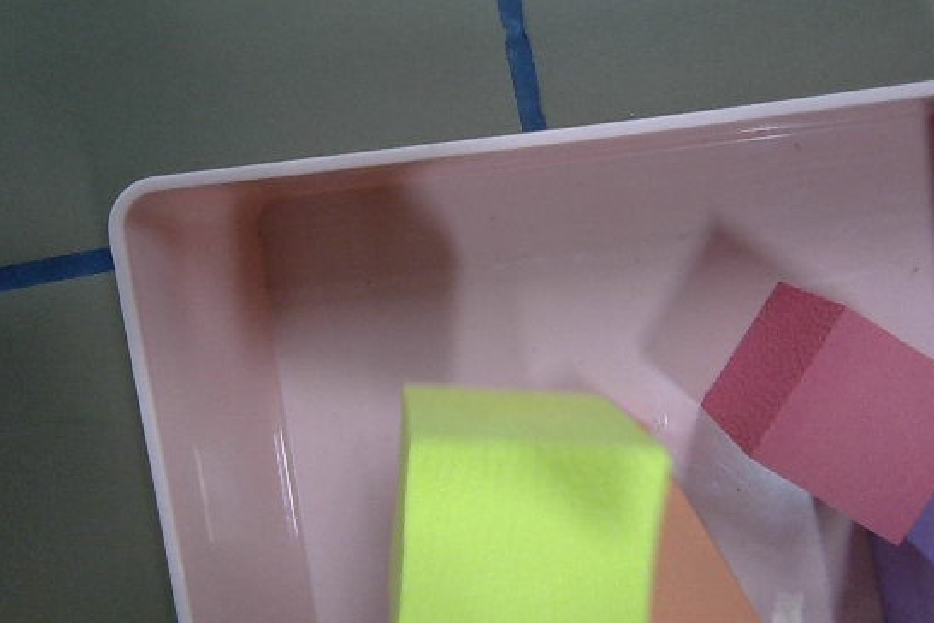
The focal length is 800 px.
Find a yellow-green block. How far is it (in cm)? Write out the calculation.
Pixel: (531, 505)
Opposite edges: (398, 513), (659, 525)
Size in pixels = √((659 - 398)² + (525 - 513)²) = 261 px
Physical size ≈ 5.4 cm
Depth = focal length · physical size / size in pixels = 800 · 5.4 / 261 = 16.6 cm
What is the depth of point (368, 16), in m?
0.319
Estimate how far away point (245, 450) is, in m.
0.289
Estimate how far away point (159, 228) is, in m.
0.244
